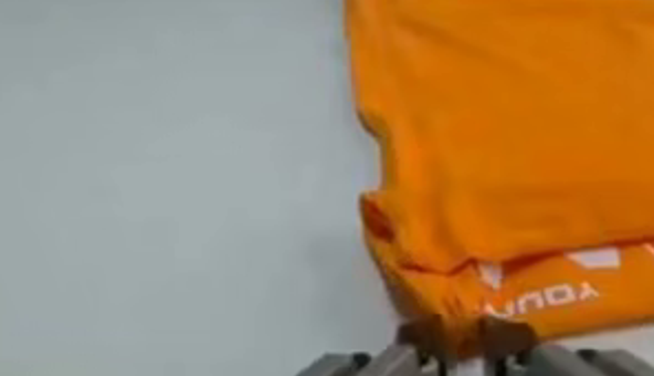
Prompt: What's the distance from my viewpoint to the point at <82, 253> in centimetres? Tell me briefly.
Response: Somewhere near 27.9 cm.

Prompt: How long would a straight line from the point at <239, 273> to the point at <272, 58> be in centimetres? Tell me briefly.
Response: The distance is about 18.1 cm.

Prompt: At what distance from the camera does the point at <555, 89> appear in centimetres? Tell me briefly.
Response: It's roughly 37.5 cm from the lens.

